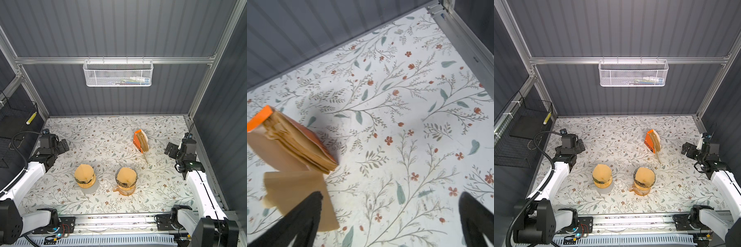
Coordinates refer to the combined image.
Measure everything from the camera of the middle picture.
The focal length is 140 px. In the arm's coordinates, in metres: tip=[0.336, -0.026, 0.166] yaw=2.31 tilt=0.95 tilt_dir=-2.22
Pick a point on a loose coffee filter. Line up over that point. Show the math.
Loose coffee filter: pixel (289, 192)
Where the gripper would land: (411, 195)
Offset right in the image: about -0.175 m
Offset up in the image: about 0.005 m
Image right, in the arm's axes = (cos(yaw), sin(yaw)) = (cos(2.31), sin(2.31)) = (-0.674, 0.739)
Image up, in the arm's axes = (-sin(yaw), cos(yaw)) = (-0.739, -0.674)
Move = offset right * image right + offset up * image up = -0.175 * (-0.674, 0.739) + 0.005 * (-0.739, -0.674) = (0.114, -0.133) m
Target = tip + move = (0.336, -0.026) + (0.114, -0.133) = (0.450, -0.159) m
Length of the move = sqrt(0.114^2 + (-0.133)^2) = 0.175 m
Lined up already (within 0.02 m)? 0.175 >= 0.02, so no
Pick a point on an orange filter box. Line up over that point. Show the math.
Orange filter box: pixel (264, 116)
Where the gripper would land: (411, 195)
Offset right in the image: about -0.224 m
Offset up in the image: about 0.111 m
Image right, in the arm's axes = (cos(yaw), sin(yaw)) = (cos(2.31), sin(2.31)) = (-0.674, 0.739)
Image up, in the arm's axes = (-sin(yaw), cos(yaw)) = (-0.739, -0.674)
Move = offset right * image right + offset up * image up = -0.224 * (-0.674, 0.739) + 0.111 * (-0.739, -0.674) = (0.069, -0.240) m
Target = tip + move = (0.336, -0.026) + (0.069, -0.240) = (0.405, -0.266) m
Length of the move = sqrt(0.069^2 + (-0.240)^2) = 0.250 m
Lined up already (within 0.02 m)? 0.250 >= 0.02, so no
